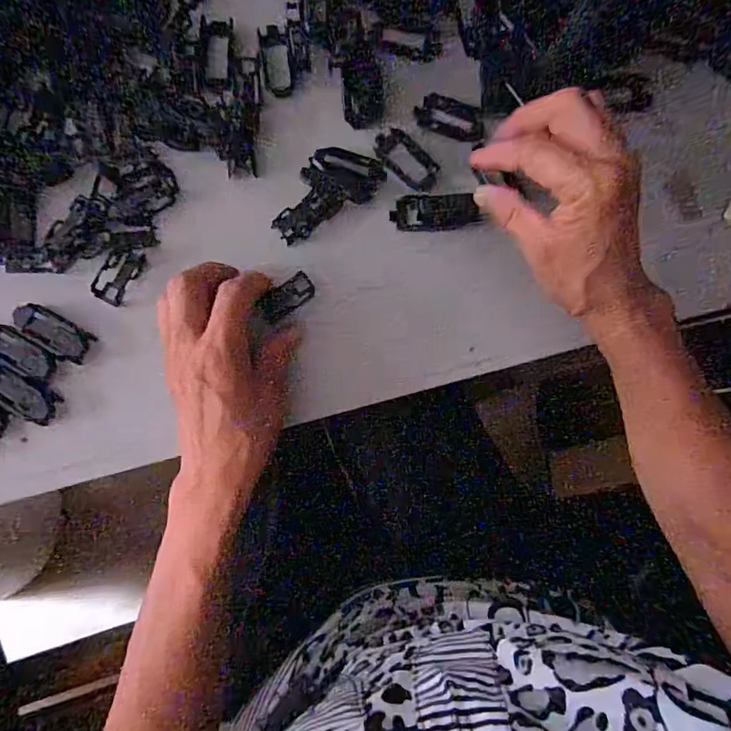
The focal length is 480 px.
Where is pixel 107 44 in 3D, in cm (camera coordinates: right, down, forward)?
(-17.7, -21.9, 32.8)

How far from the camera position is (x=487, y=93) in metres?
0.340

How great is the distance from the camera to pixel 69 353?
0.319 metres

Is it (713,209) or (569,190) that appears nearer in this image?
(569,190)

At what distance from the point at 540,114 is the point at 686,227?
0.174 metres

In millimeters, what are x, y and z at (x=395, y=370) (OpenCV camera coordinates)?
(22, 3, 344)

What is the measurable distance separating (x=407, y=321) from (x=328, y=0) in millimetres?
235

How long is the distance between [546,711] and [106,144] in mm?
415

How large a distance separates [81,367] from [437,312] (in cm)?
24.7

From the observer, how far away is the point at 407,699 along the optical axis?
0.236m

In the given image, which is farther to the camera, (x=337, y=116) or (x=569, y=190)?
(x=337, y=116)

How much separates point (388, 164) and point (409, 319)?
109 mm

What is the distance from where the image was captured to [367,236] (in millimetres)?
341

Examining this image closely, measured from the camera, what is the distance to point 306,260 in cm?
33.3

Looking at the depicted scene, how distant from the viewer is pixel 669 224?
0.365 meters

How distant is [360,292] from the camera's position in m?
0.344

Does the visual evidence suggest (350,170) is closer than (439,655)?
No

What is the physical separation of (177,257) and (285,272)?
0.250 ft

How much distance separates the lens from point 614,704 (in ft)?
0.679

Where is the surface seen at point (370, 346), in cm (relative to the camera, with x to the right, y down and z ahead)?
(0.4, -1.4, 34.4)

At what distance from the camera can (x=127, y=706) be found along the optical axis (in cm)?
28.4
